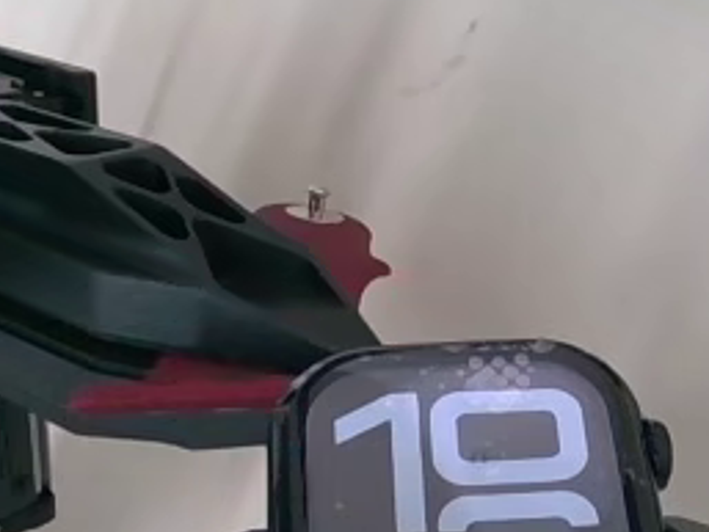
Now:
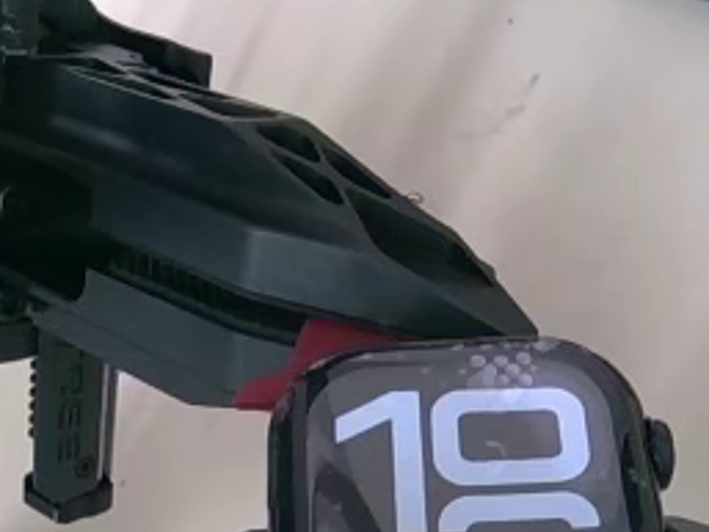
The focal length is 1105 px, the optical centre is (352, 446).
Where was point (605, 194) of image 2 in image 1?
[541, 141]
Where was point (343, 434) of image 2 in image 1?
moved
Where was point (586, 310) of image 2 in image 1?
[527, 264]
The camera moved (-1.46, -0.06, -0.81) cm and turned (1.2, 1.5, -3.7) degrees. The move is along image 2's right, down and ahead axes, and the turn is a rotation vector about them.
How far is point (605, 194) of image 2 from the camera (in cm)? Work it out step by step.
In image 1: (541, 141)
Lens distortion: small
Without the rotation = (541, 141) rotated by (-1.2, -1.5, 3.7) degrees = (529, 179)
Disparity in x = 529 − 605 = -76 px
Pixels from centre = 529 − 352 = 177 px
Depth = (focal length × move right − pixels from centre × move ahead) ÷ disparity = (1105 × (-1.46) − 177 × (-0.81)) ÷ (-76) = (-1613.3 − (-143.37)) ÷ (-76) = -1469.93 ÷ (-76) = 19.3 cm
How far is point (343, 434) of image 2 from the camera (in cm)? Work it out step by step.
In image 1: it moved, so can't triangulate
Depth ≈ 9.4 cm
